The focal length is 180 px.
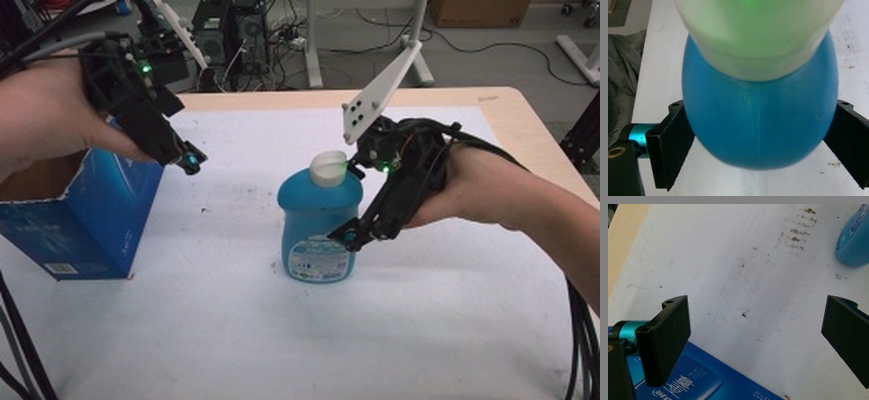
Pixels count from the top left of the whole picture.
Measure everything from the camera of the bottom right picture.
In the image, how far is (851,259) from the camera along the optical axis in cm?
21.4

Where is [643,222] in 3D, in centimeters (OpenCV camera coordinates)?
(-17.4, -14.6, 32.5)

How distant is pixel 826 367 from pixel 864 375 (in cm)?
19.3

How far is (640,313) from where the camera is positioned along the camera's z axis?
12.53 inches

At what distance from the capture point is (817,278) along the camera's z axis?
25.1 centimetres

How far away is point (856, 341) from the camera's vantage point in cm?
7.8

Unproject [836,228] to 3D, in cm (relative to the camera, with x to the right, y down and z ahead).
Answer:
(13.8, -10.4, 24.8)

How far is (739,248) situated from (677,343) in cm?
22.0

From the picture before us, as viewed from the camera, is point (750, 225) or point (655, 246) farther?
point (655, 246)

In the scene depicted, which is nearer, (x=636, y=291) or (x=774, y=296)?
(x=774, y=296)

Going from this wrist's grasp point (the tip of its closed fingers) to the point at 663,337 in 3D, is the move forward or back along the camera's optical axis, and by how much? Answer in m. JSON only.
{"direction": "back", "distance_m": 0.038}

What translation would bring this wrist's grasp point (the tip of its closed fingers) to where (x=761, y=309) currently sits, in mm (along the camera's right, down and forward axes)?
(23, 4, 155)

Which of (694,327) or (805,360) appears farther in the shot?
(694,327)

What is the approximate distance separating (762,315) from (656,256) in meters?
0.213

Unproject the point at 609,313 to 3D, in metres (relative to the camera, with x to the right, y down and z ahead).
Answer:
(-0.244, 0.022, 0.335)

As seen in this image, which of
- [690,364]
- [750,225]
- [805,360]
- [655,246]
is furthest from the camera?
[655,246]

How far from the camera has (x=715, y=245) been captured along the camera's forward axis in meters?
0.289

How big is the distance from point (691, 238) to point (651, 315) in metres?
0.150

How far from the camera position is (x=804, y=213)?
0.258m

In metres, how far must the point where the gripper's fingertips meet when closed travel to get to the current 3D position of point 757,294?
0.159

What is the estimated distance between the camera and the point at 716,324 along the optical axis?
0.929 ft

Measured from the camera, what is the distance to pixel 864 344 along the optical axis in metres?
0.073

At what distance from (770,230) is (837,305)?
0.209 meters

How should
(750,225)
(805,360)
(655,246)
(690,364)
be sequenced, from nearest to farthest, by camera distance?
(690,364) < (805,360) < (750,225) < (655,246)

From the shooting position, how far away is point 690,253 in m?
0.299

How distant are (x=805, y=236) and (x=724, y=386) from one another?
0.232m

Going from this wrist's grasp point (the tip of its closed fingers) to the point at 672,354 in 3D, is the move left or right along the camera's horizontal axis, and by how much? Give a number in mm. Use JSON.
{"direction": "left", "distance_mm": 42}
